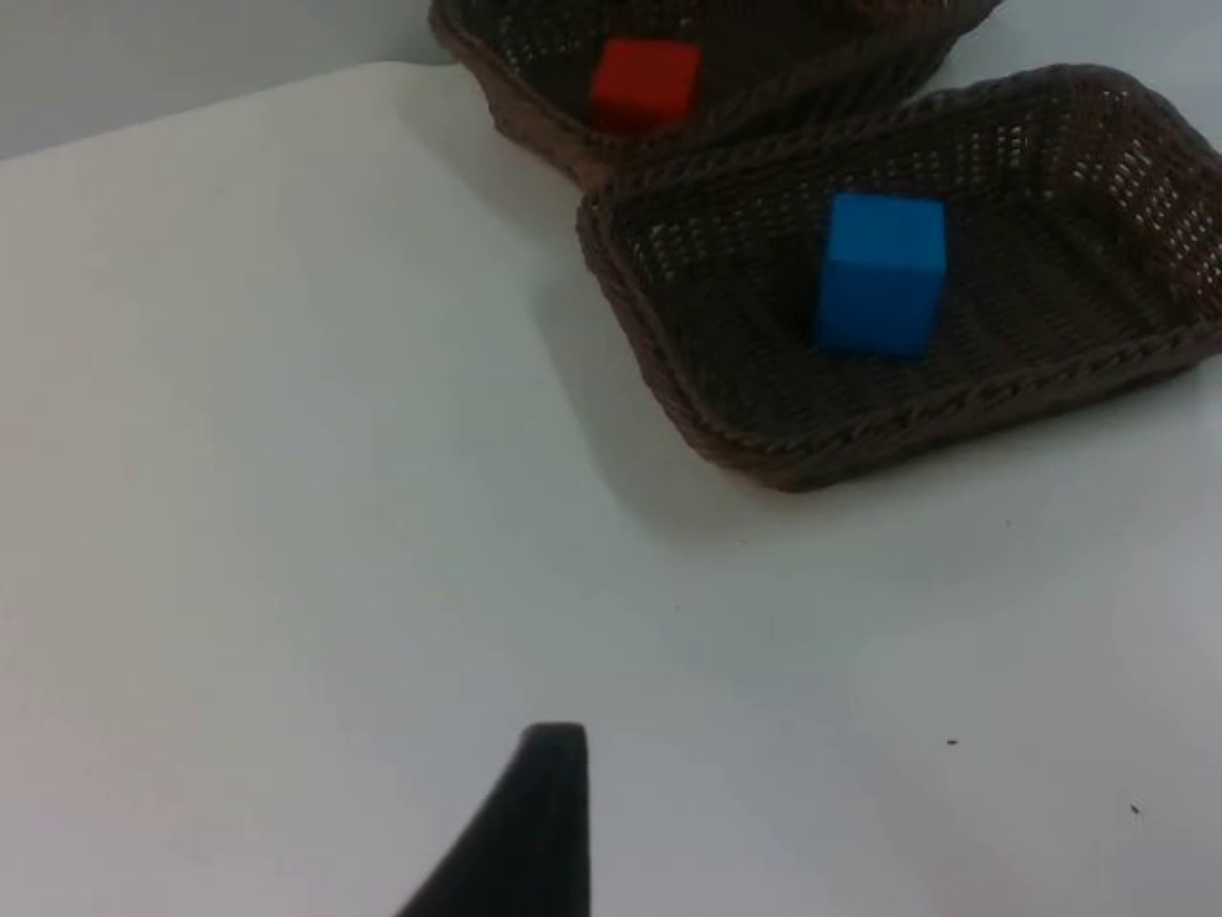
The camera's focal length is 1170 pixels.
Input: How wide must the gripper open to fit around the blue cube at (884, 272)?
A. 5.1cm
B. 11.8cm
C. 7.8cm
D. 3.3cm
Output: A. 5.1cm
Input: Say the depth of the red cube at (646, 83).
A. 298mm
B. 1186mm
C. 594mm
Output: C. 594mm
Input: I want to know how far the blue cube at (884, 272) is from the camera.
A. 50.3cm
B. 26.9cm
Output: A. 50.3cm
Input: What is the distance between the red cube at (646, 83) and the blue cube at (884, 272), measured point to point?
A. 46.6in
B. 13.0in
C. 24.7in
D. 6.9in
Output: D. 6.9in
